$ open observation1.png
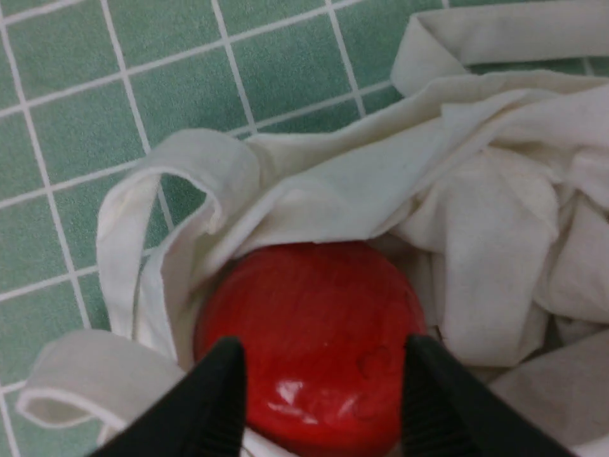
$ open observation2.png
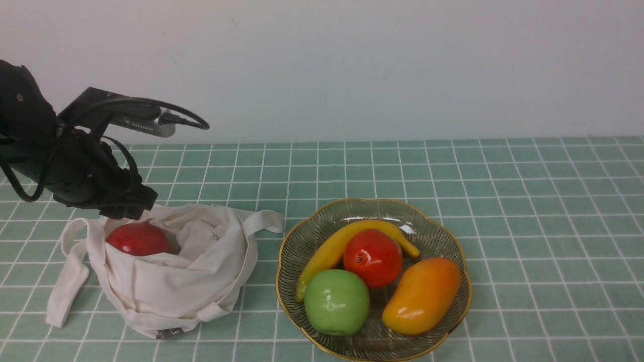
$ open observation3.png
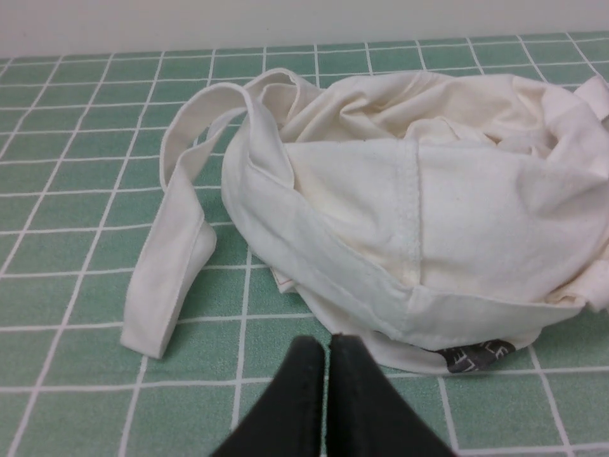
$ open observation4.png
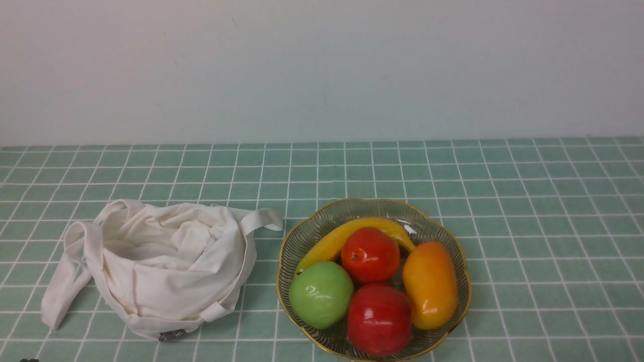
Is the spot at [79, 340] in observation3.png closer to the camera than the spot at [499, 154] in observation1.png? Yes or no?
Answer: no
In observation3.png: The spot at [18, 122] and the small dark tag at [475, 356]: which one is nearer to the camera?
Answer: the small dark tag at [475, 356]
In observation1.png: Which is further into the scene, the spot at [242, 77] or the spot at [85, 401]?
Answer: the spot at [242, 77]
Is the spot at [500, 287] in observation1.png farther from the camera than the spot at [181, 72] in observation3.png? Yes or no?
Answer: no
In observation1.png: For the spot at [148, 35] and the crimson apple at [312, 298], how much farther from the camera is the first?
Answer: 81 millimeters
